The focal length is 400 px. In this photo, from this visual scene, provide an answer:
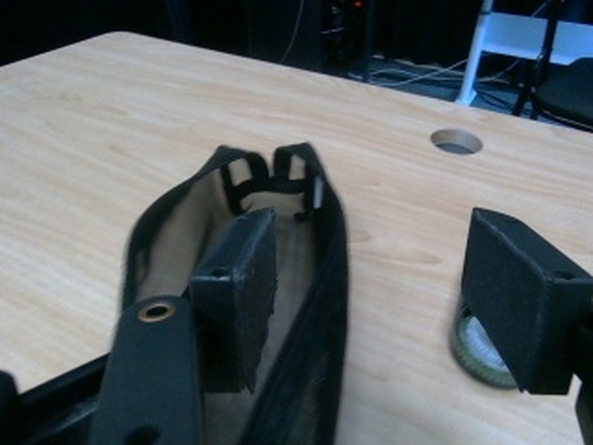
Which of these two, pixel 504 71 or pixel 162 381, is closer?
pixel 162 381

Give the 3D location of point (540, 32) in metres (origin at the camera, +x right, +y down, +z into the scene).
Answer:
(0.927, -0.724, 1.447)

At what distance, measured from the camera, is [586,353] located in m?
0.07

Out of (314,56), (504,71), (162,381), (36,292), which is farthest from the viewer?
(504,71)

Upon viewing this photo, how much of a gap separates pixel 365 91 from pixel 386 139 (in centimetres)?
11.2

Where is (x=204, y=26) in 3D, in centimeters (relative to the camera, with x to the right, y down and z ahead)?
(-36.3, -78.2, 163.8)

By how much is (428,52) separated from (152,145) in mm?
1928

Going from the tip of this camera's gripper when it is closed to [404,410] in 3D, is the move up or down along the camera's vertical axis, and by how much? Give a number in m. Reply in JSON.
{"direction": "down", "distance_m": 0.085}

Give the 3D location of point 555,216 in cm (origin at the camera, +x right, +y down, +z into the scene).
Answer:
(19.9, -0.5, 29.3)

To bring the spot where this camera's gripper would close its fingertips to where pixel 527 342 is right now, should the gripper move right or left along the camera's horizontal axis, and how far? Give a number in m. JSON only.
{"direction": "right", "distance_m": 0.026}

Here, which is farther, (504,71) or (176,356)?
(504,71)

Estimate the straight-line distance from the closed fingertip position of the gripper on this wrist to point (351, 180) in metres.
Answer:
0.23

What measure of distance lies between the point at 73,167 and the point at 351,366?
0.29 meters

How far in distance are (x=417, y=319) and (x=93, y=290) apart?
19.6 cm

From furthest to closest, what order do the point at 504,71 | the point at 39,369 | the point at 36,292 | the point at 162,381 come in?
the point at 504,71
the point at 36,292
the point at 39,369
the point at 162,381

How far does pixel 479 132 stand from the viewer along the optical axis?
0.39 meters

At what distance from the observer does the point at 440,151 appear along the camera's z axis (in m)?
0.37

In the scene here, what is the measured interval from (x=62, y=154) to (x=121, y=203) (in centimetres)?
10.4

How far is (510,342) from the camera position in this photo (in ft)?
0.26

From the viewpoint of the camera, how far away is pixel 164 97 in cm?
46.3

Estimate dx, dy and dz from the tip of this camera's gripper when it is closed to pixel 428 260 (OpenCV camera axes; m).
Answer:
(0.070, 0.019, 0.152)

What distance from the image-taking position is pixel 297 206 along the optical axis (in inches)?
11.65

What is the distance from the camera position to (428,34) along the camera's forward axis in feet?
6.27

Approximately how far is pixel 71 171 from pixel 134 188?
0.07m

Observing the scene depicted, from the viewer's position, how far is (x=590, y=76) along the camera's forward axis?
91.3 centimetres

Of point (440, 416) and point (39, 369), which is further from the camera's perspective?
point (39, 369)

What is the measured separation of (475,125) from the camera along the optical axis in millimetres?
401
